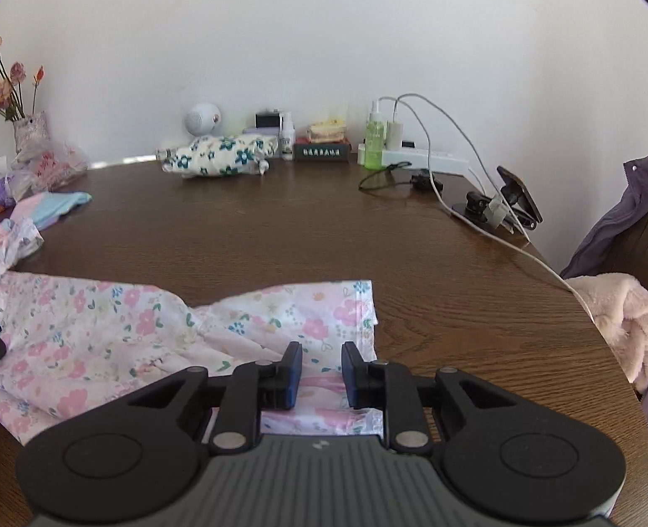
**Can you tell how far point (377, 396) is from the camera? In millimeters, please. Tell me briefly.**
Roughly 85 mm.

**Let me know the depth of point (247, 27). In millimeters, please. Tell me briefly.**
That's 534 mm.

**Estimate the distance that separates point (247, 27) and point (549, 305). In millimeters, please. Tell me briefly.**
About 741 mm, straight-line.

**Measure the straight-line distance from point (367, 21) to point (377, 396). In millimeters, please. Tell me briefly.**
Roughly 701 mm.

**Check whether point (367, 21) lies at a greater depth than point (556, 244).**
No.

**Which object has the greater depth, point (525, 365) or point (549, 305)? Tell me briefly.**
The more distant is point (549, 305).

